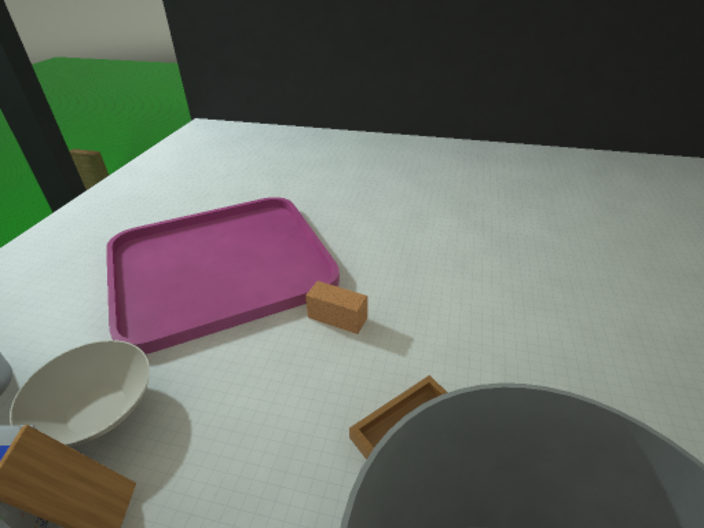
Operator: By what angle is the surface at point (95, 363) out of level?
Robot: 46°
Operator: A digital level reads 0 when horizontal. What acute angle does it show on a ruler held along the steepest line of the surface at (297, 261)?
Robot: 0°
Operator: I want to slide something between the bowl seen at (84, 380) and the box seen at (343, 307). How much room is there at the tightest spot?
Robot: 16.5 cm
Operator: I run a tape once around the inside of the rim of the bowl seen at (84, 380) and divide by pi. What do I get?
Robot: 10.8 cm
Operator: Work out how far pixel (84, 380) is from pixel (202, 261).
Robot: 20.5 cm
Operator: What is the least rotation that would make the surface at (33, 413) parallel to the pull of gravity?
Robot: 42°
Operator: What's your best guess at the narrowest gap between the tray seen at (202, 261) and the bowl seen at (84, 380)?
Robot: 1.9 cm
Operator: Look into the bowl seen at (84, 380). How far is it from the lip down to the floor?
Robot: 3.2 cm
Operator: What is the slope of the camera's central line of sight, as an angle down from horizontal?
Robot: 38°
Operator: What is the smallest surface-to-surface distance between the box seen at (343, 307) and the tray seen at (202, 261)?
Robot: 0.6 cm
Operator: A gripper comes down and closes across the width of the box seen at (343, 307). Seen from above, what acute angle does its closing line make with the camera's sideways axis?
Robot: 64°
